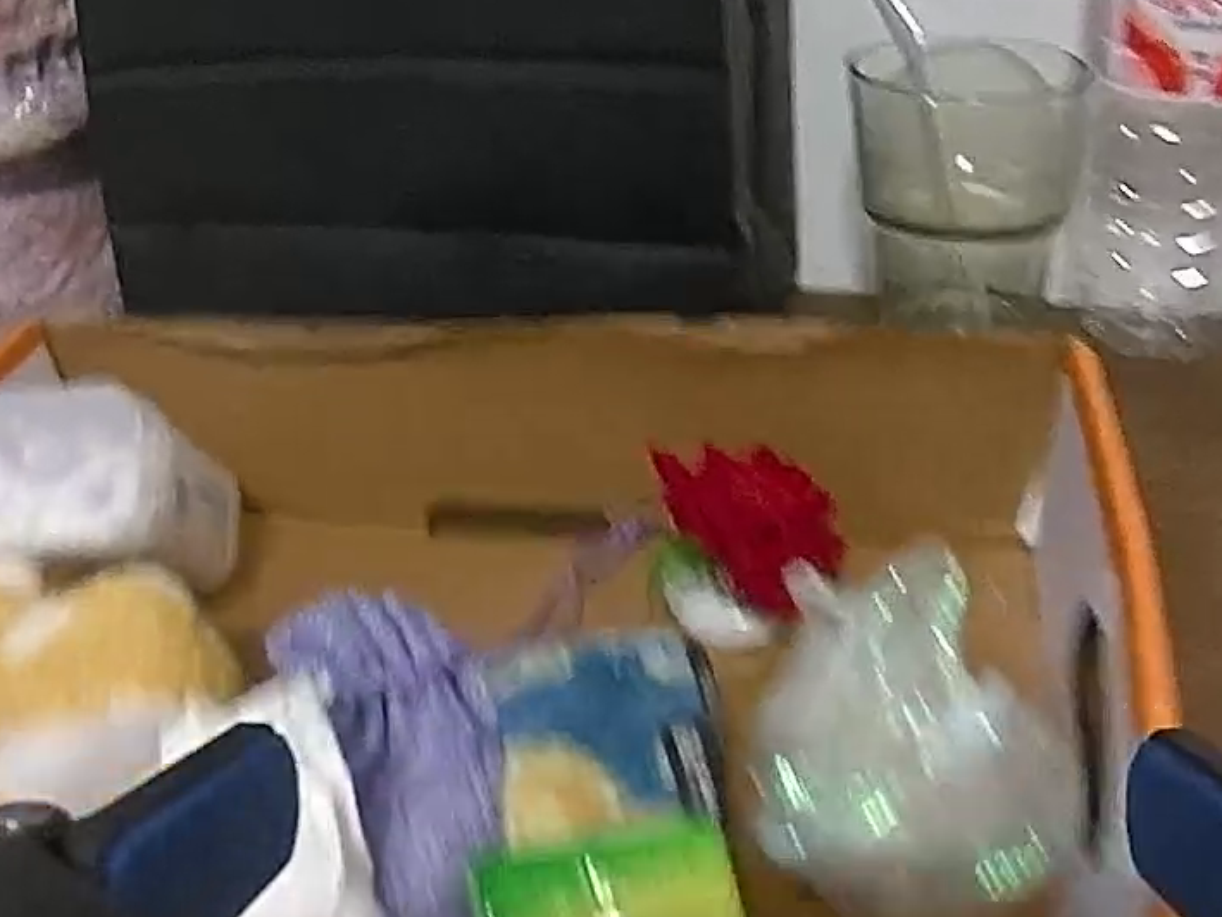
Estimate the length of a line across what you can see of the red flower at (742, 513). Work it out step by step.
Real size: about 3.4 cm
Edge pixels: (704, 551), (795, 464)
Size in pixels = sqrt((795 - 704)^2 + (551 - 464)^2) = 126 px
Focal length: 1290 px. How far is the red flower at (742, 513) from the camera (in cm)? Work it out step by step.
Depth = focal length * real size / size in pixels = 1290 * 3.4 / 126 = 34.8 cm
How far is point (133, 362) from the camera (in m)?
0.383
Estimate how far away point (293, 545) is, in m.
0.391
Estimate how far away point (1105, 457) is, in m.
0.287
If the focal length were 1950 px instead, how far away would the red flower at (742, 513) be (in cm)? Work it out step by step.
Depth = focal length * real size / size in pixels = 1950 * 3.4 / 126 = 52.6 cm
